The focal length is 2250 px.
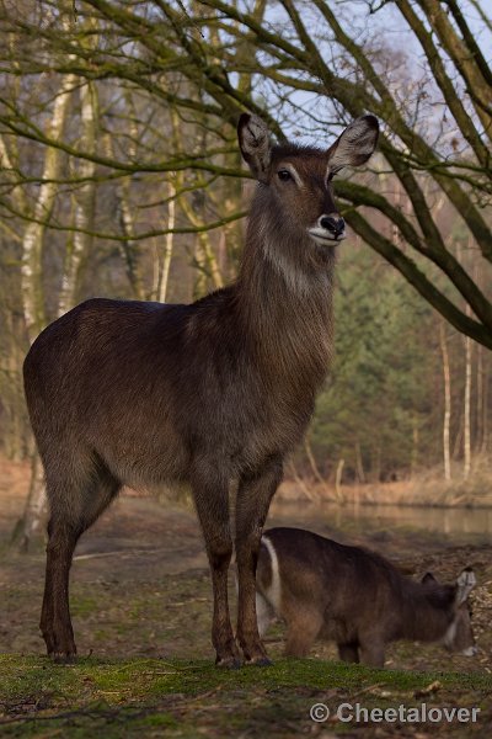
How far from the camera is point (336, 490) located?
76.5 meters

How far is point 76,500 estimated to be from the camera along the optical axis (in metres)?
13.0

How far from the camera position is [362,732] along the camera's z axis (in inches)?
277

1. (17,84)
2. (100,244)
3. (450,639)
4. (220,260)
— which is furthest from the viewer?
(100,244)

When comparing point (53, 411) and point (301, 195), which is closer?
point (301, 195)

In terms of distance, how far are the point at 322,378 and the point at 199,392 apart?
65 centimetres

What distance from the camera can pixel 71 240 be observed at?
35.8 meters

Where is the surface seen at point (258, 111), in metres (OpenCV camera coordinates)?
(0.12, -2.32, 20.23)

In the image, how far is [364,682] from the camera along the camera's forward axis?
9.42 metres

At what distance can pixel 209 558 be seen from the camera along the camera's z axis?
436 inches

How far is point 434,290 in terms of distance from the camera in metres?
22.4

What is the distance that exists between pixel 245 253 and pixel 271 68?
31.4ft

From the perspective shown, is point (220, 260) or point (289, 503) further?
point (289, 503)

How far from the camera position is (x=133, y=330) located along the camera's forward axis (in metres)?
12.8

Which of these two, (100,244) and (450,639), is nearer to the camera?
(450,639)

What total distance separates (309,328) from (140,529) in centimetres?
3202

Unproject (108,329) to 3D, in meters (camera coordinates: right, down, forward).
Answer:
(-0.80, -0.23, 13.10)

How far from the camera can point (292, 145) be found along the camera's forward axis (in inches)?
458

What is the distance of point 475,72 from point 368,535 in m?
22.5

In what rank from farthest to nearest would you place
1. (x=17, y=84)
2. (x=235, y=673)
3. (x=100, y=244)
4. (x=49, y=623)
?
1. (x=100, y=244)
2. (x=17, y=84)
3. (x=49, y=623)
4. (x=235, y=673)

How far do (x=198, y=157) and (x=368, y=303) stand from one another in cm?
5999

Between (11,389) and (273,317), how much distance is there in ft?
164

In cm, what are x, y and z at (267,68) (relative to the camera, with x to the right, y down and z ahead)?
(20, -274, 2044)
